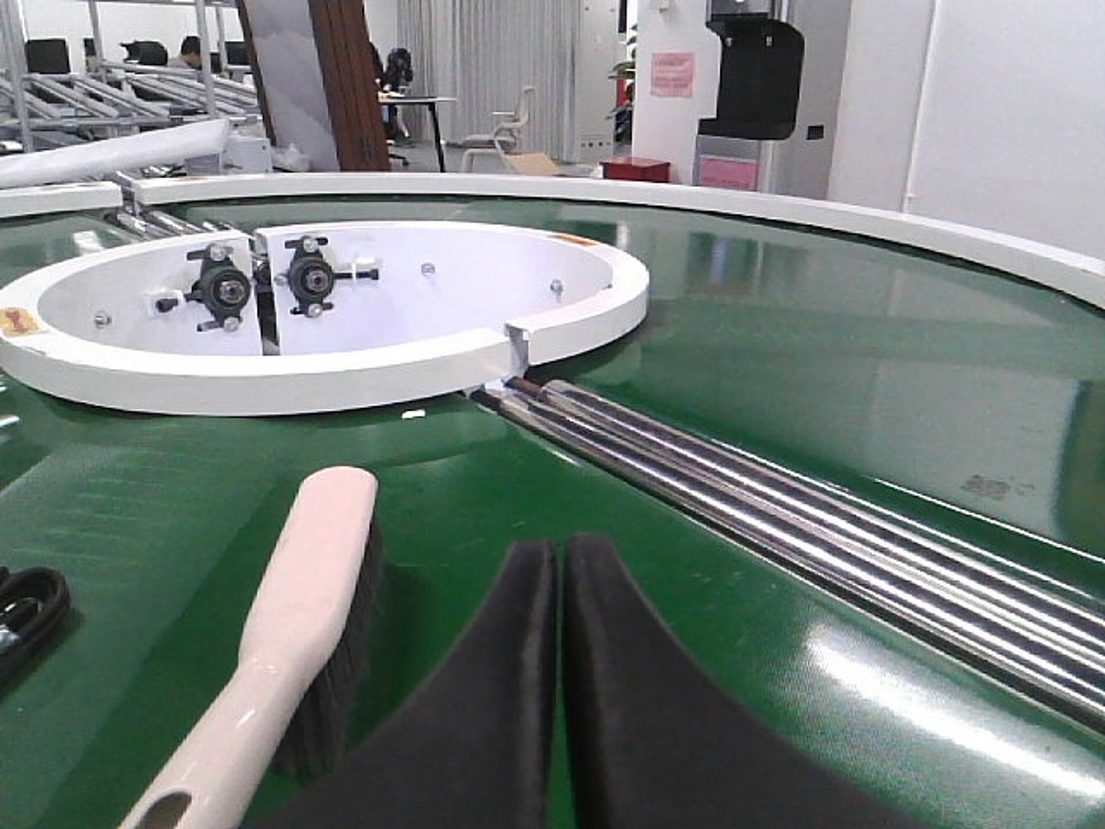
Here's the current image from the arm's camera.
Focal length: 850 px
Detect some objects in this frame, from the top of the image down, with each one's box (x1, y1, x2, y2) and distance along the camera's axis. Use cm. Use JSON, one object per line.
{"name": "black metal valve", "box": [287, 237, 337, 318], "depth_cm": 110.9}
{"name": "black metal valve", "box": [185, 245, 252, 332], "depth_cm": 102.9}
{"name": "metal rail", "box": [478, 382, 1105, 731], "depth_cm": 40.7}
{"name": "black cable", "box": [0, 566, 71, 686], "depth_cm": 39.2}

